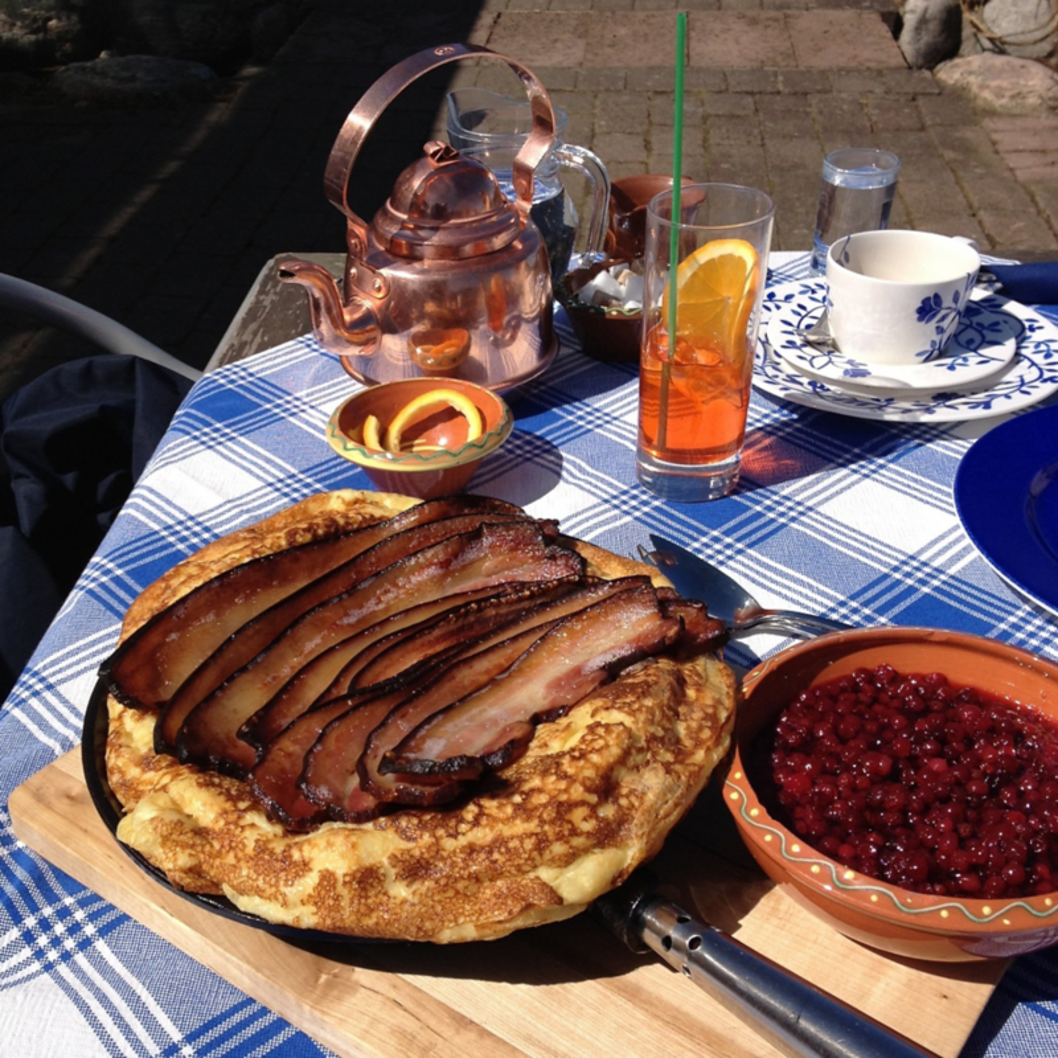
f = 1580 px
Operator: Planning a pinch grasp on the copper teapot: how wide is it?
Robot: 17.6 centimetres
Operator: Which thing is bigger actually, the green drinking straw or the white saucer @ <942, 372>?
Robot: the green drinking straw
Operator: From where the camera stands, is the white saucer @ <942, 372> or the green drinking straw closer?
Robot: the green drinking straw
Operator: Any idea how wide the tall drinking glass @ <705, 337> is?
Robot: 5.5 centimetres
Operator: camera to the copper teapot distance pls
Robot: 83.7 centimetres
